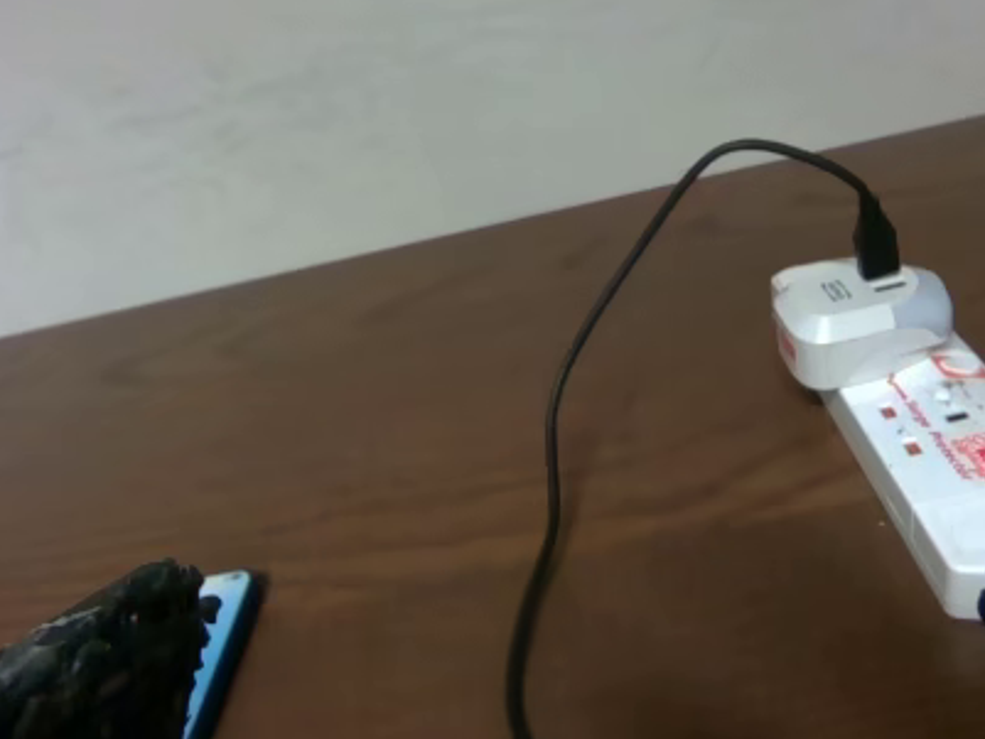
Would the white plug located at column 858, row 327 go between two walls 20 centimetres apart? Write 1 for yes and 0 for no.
1

